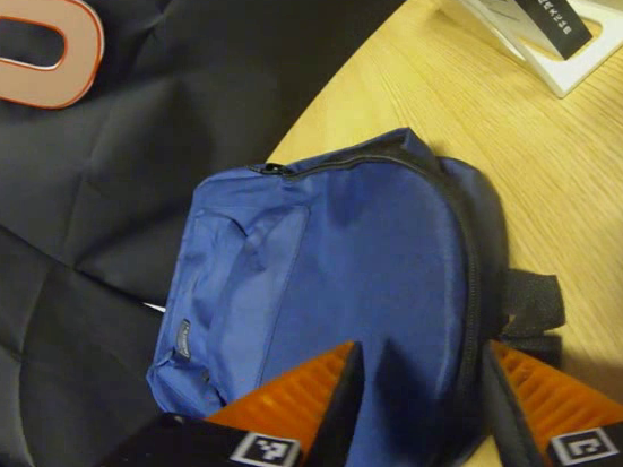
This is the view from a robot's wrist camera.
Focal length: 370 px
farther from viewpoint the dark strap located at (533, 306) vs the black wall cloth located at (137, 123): the black wall cloth
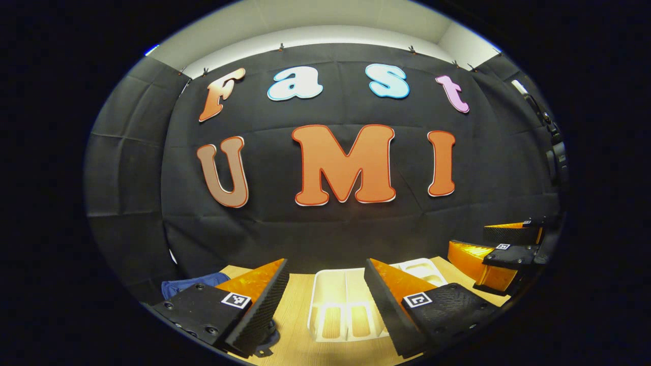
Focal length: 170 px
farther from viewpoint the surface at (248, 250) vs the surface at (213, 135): the surface at (248, 250)
